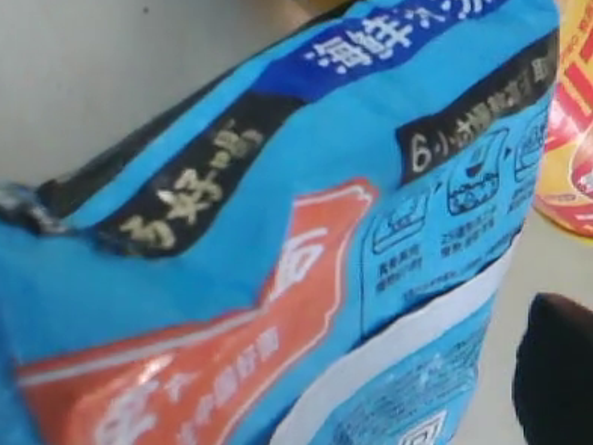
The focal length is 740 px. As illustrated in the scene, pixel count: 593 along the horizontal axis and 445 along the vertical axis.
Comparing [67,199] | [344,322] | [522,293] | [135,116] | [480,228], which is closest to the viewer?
[67,199]

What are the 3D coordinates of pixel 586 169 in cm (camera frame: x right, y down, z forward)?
(8.9, -1.7, 24.1)

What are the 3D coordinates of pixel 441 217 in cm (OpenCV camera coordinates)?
(2.9, -0.1, 15.1)

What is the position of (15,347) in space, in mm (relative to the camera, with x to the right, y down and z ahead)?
(-29, 13, 77)

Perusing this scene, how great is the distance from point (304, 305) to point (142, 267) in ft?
0.136

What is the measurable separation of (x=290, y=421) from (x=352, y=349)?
2.0 cm

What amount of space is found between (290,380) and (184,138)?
46 millimetres

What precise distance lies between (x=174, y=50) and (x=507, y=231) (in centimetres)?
9.4

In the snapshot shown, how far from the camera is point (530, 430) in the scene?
0.333 feet

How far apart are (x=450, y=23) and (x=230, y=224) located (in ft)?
0.237

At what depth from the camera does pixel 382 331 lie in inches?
5.93

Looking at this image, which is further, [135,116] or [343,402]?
[135,116]

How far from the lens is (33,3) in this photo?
16.5cm

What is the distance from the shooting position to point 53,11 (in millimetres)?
168

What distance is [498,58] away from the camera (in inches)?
5.81

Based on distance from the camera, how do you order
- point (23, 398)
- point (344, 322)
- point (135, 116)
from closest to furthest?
point (23, 398)
point (344, 322)
point (135, 116)

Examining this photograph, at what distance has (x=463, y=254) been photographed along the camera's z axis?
16.0 cm

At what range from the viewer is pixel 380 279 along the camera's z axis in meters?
0.145

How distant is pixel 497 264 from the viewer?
17.1 centimetres

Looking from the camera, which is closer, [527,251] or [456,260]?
[456,260]

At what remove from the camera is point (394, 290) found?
0.490 feet

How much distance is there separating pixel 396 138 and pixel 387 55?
26 millimetres
